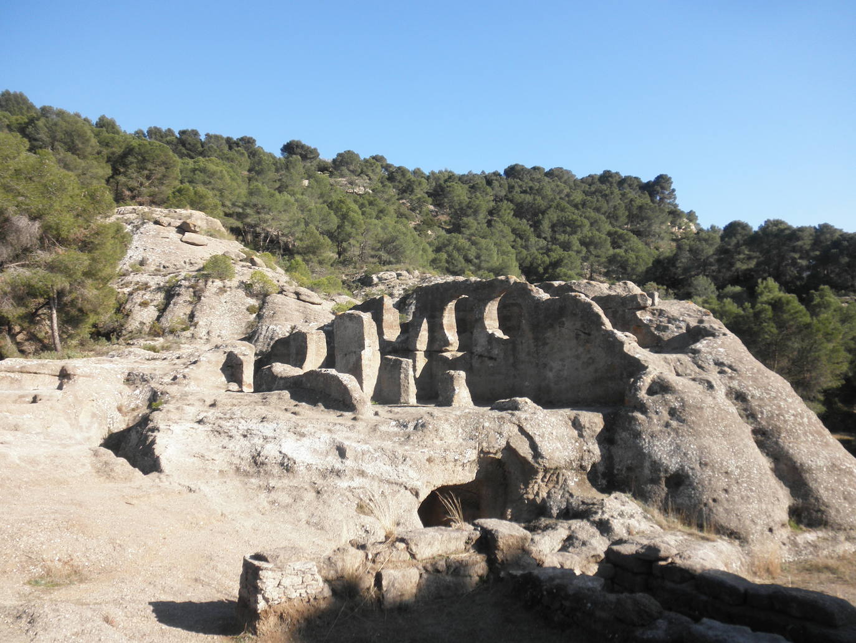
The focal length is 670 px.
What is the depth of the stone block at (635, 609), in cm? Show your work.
Edges: (613, 609), (663, 609)
Physical size ≈ 40.3 cm
Apparent size = 663 − 613 = 50 px
Depth = focal length × physical size / apparent size = 670 × 40.3 / 50 = 540.0 cm
